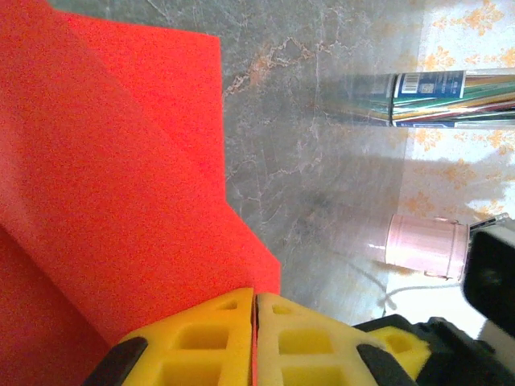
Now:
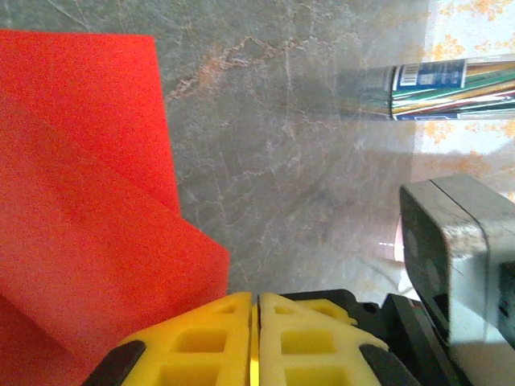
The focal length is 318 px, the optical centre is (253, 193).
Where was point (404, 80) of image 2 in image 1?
[405, 87]
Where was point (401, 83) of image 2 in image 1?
[403, 90]
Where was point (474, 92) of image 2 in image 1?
[471, 102]
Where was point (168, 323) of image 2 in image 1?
on the gripper
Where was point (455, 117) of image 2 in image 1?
[452, 126]
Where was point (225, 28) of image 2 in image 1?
[273, 28]
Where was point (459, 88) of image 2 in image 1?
[457, 98]
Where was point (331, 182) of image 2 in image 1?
[342, 184]
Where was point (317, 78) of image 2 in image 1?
[338, 81]
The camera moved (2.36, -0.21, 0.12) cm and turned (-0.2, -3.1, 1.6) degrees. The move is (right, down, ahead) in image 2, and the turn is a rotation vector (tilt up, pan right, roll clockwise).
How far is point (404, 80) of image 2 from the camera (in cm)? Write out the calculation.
In image 1: (405, 87)
Lens distortion: small
Without the rotation = (405, 87) rotated by (0.2, 3.1, -1.6) degrees = (424, 78)
Shift in x = 424 - 404 = 20 px
Pixels from centre = 424 - 253 = 171 px
Depth = (focal length * move right - pixels from centre * move ahead) / shift = (318 * 2.36 - 171 * 0.12) / 20 = (750.48 - 20.52) / 20 = 729.96 / 20 = 36.5 cm
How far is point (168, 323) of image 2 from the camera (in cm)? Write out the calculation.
In image 1: it moves with the camera, so can't triangulate
Depth by eye: about 7.3 cm
